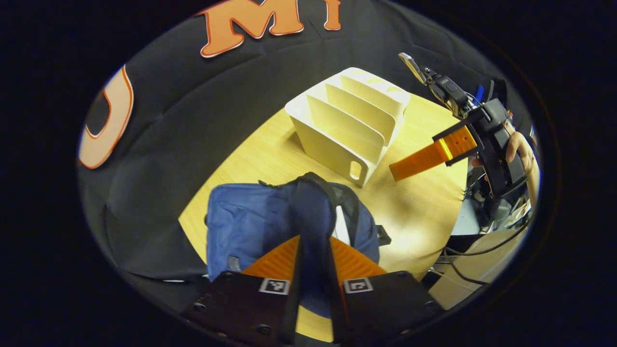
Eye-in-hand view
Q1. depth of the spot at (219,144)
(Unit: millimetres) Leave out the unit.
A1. 461

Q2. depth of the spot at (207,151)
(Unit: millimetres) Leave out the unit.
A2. 432

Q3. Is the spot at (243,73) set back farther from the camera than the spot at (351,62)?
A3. No.

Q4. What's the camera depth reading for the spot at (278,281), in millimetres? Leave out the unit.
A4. 64

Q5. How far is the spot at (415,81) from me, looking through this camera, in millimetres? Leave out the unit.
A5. 693

